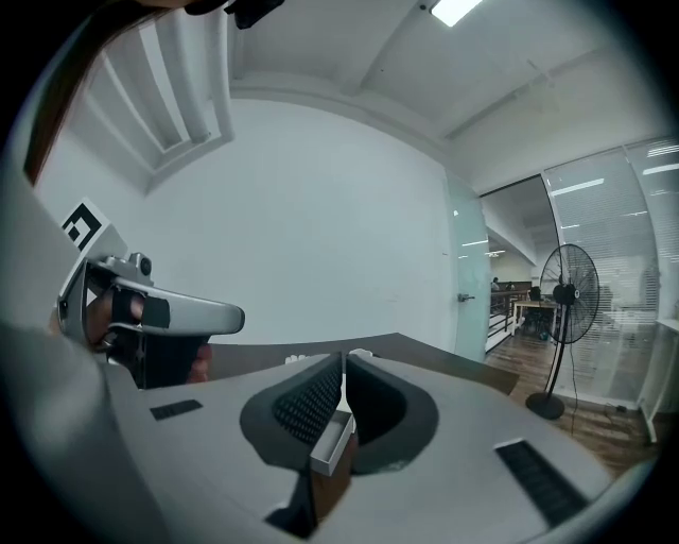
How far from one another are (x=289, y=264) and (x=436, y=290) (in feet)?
4.29

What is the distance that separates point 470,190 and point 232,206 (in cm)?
269.9

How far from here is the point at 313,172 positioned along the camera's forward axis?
992 millimetres

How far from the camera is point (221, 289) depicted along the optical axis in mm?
769

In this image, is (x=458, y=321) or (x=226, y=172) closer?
(x=226, y=172)

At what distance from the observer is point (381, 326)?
1.14 metres

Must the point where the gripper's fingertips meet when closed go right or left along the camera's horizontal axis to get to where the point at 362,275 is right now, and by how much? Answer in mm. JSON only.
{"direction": "right", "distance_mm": 140}

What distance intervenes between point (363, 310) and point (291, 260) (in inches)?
22.86

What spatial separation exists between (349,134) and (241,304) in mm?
1525

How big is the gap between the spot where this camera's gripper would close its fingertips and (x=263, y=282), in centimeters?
87.6

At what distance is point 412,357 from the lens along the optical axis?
2.420 feet

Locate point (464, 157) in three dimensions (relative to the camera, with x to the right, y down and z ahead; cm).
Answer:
(200.4, -191.0, 194.1)

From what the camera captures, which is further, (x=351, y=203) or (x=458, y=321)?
(x=458, y=321)

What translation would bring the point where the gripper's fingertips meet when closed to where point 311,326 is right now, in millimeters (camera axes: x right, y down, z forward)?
(-187, 276, 846)

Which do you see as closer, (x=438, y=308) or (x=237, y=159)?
(x=237, y=159)

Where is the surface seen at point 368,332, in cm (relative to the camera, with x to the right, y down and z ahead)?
(18.3, 41.8, 109.9)

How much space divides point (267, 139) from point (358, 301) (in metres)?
1.30

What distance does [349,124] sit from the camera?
112.7cm

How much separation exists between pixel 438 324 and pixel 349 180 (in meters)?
1.51

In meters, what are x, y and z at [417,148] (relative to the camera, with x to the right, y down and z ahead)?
(1.002, -1.682, 1.730)

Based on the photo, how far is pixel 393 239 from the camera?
1211mm

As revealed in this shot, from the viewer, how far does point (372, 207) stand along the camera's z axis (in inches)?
45.58

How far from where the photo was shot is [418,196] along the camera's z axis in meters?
1.36

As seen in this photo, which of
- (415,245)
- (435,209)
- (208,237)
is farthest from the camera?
(435,209)

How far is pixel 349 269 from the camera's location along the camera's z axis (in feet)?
3.48

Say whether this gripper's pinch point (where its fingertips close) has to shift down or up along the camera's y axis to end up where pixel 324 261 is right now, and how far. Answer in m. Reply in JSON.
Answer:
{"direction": "up", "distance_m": 0.124}

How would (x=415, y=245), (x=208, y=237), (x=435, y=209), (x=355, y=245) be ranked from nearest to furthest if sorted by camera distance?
1. (x=208, y=237)
2. (x=355, y=245)
3. (x=415, y=245)
4. (x=435, y=209)
